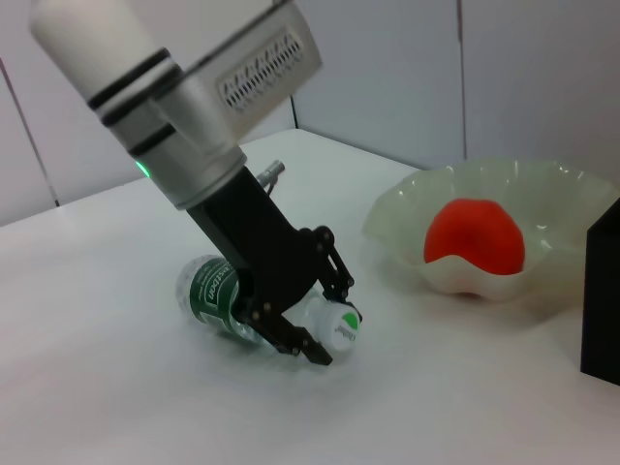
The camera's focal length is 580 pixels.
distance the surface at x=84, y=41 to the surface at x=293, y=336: 22 centimeters
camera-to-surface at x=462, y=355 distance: 44 centimeters
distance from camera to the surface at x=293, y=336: 40 centimeters
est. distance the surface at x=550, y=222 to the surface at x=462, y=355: 19 centimeters
